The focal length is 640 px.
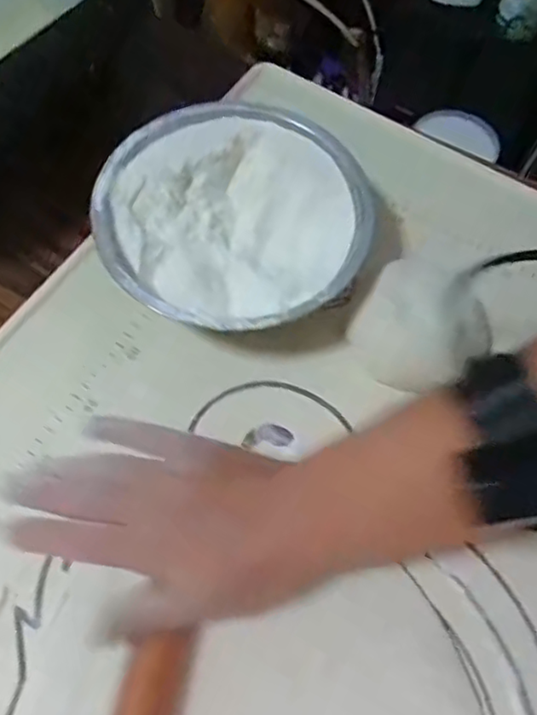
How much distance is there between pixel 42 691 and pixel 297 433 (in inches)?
7.76

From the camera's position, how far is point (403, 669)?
1.140 feet

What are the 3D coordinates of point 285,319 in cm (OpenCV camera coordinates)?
(0.9, -2.2, 37.1)

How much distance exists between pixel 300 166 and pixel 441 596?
0.910 feet

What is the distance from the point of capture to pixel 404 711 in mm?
339

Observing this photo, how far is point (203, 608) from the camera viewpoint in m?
0.317

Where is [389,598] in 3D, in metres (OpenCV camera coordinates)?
(0.067, 0.133, 0.363)

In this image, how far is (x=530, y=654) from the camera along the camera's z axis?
0.355m

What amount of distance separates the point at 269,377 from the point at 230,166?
0.471 feet

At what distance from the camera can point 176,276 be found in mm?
404

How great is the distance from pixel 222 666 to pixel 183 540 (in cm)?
7.0

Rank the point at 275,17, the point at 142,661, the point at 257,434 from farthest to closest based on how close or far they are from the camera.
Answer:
the point at 275,17, the point at 257,434, the point at 142,661

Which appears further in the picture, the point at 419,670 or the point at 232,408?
the point at 232,408

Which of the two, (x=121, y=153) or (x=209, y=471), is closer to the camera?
(x=209, y=471)

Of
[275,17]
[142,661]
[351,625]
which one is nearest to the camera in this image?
[142,661]

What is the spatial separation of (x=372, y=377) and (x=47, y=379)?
204 mm

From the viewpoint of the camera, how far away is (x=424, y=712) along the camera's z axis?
34.0 cm

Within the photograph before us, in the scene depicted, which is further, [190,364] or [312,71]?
[312,71]

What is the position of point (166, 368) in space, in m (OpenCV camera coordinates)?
(-0.067, 0.007, 0.417)

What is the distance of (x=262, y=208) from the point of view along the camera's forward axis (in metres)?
0.428

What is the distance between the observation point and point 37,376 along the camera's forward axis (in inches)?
15.67

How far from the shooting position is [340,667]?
0.343 m
